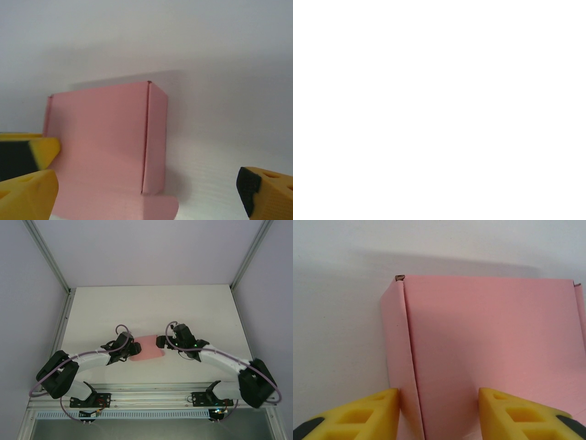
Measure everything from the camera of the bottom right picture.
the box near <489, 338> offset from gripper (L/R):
3 centimetres to the right.
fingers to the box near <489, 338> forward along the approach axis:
2 centimetres.
